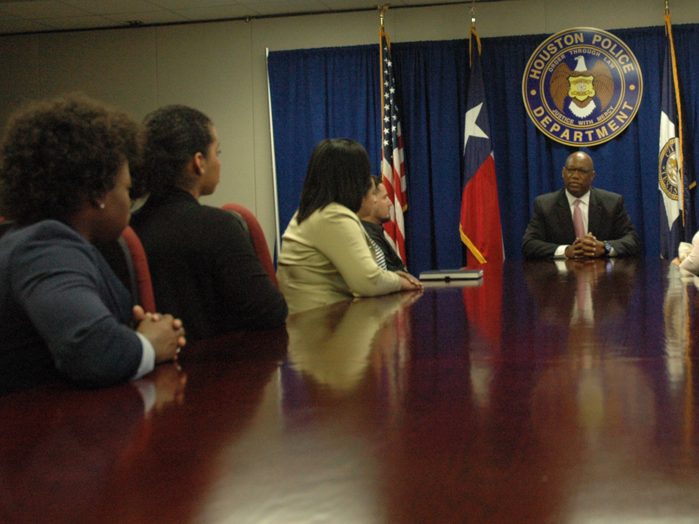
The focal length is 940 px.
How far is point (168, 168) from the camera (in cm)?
287.6
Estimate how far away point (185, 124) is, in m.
2.91
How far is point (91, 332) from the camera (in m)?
2.16
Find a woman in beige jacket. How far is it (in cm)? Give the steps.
Pixel: (333, 234)
Edge pixels: (330, 303), (337, 139)
Span in the image = sqrt((337 - 330)**2 + (303 - 139)**2) = 164 px
Physical span ~ 58.7 cm
Distance = focal length * physical span / span in the image = 940 * 58.7 / 164 = 336.5 cm
